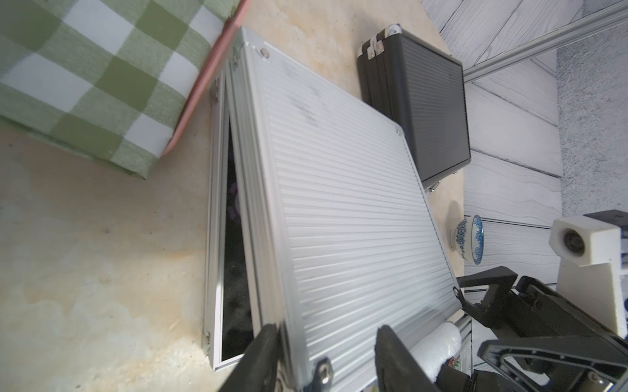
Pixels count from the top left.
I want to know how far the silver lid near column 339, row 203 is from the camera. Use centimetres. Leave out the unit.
14.0
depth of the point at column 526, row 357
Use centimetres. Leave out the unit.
16.3
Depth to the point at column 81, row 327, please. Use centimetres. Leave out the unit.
12.9
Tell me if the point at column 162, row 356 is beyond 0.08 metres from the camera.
yes
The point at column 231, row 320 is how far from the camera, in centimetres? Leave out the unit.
15.8
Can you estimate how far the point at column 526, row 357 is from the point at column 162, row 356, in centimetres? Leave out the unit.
26.6
